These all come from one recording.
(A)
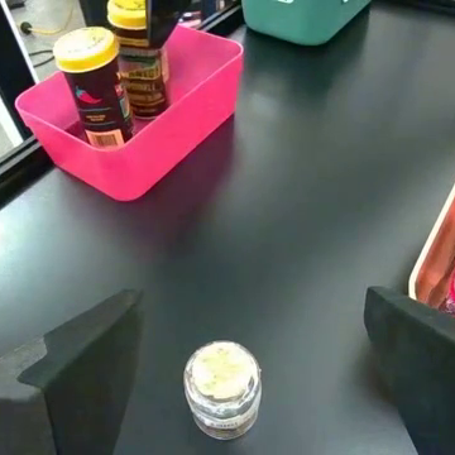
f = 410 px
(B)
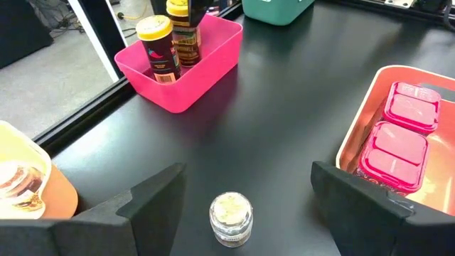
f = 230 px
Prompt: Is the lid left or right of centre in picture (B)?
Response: Left.

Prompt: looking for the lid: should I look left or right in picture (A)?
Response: Left.

